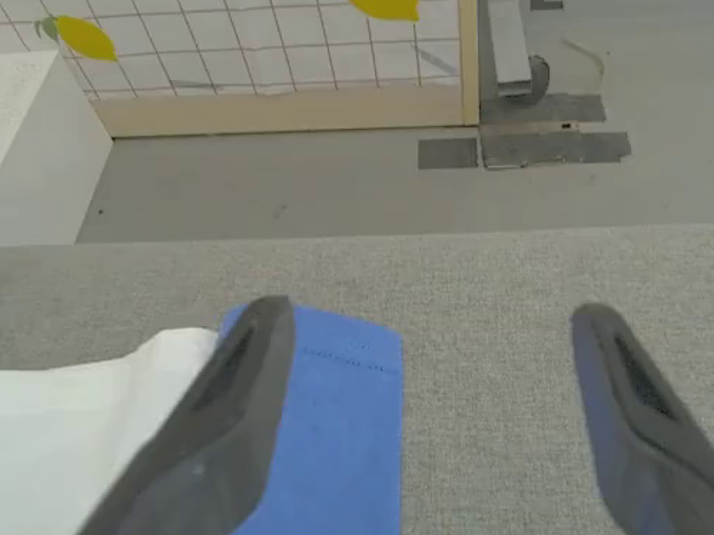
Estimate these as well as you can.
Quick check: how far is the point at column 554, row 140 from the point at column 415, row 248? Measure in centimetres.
Somewhere around 55.0 centimetres.
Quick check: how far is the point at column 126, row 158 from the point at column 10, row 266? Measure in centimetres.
Somewhere around 60.1 centimetres.
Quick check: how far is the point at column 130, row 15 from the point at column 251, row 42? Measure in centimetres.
Somewhere around 12.9 centimetres.
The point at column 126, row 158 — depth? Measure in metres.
That's 0.927 metres.
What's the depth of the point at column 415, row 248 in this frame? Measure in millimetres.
329 millimetres.
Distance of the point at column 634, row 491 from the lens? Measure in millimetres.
79 millimetres from the camera.
